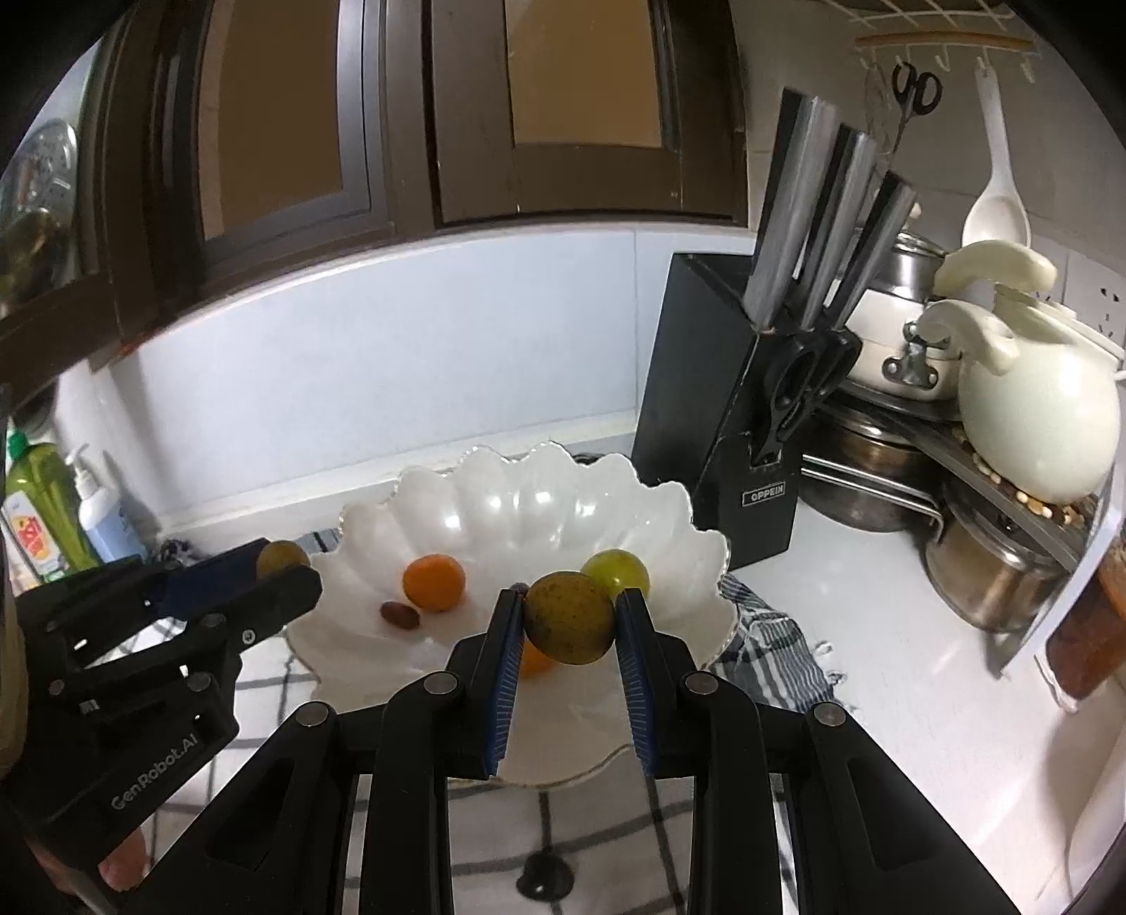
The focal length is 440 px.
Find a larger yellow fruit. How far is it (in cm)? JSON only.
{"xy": [568, 611], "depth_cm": 11.3}
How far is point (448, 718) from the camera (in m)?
0.07
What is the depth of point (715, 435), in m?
0.27
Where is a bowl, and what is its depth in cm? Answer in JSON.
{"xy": [533, 516], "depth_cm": 36.7}
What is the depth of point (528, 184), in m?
0.35
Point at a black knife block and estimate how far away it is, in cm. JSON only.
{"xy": [701, 405], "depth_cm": 27.9}
